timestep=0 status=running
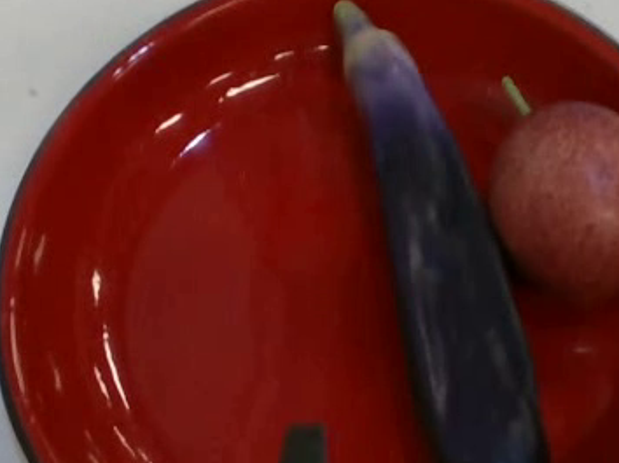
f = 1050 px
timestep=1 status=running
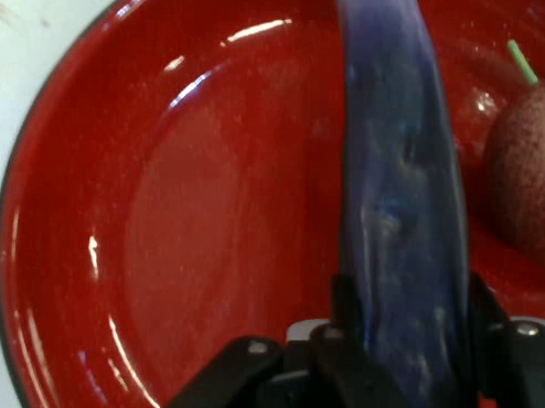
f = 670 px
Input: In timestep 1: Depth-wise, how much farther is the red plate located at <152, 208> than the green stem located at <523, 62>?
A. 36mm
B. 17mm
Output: A
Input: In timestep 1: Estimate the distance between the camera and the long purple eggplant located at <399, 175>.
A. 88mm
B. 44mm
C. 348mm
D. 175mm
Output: D
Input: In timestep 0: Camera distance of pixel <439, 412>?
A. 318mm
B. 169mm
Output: A
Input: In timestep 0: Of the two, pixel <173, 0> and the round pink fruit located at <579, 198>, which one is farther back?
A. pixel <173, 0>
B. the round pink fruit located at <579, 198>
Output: A
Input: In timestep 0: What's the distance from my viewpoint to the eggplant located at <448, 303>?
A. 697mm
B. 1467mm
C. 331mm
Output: C
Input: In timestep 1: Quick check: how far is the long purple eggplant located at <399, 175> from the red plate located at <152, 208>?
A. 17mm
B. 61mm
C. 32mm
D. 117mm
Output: D
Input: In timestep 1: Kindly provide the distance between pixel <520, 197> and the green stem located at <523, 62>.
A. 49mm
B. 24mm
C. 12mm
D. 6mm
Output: A
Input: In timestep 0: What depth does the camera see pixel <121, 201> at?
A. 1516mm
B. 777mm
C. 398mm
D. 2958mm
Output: C
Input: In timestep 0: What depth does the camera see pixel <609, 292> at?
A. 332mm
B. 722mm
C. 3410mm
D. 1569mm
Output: A
